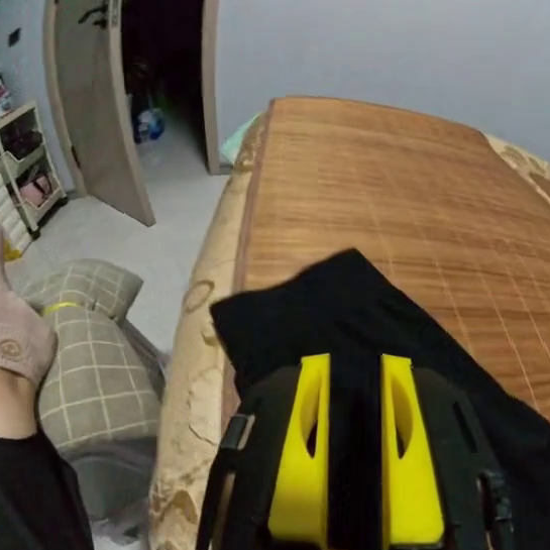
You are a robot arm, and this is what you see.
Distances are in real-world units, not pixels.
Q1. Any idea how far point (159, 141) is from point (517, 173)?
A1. 3144 millimetres.

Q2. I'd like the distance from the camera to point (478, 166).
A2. 806 millimetres.

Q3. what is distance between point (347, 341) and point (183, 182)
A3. 2165 millimetres.

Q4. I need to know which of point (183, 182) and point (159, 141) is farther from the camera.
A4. Point (159, 141).

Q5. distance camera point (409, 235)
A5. 475 millimetres.

